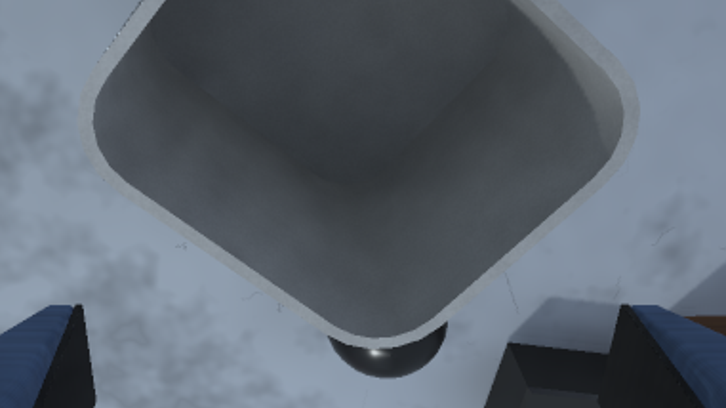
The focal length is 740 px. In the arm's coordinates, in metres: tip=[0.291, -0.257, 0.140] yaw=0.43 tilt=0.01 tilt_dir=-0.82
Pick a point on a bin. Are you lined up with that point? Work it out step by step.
Bin: at (353, 92)
Going straight down, the gripper lands at: (305, 57)
Gap right in the image ≈ 0.016 m
Gap up in the image ≈ -0.012 m
Image right, in the arm's axes = (cos(yaw), sin(yaw)) = (cos(0.43), sin(0.43)) = (0.909, 0.417)
Image up, in the arm's axes = (-sin(yaw), cos(yaw)) = (-0.417, 0.909)
Move = gap right × image right + gap up × image up = 0.016 × (0.909, 0.417) + (-0.012) × (-0.417, 0.909) = (0.020, -0.004) m
Goal = tip + move = (0.291, -0.257) + (0.020, -0.004) = (0.311, -0.261) m
Distance to move = √(0.020² + (-0.004)²) = 0.02040 m
Lined up (within 0.02 m)? 0.02040 ≥ 0.02, so no
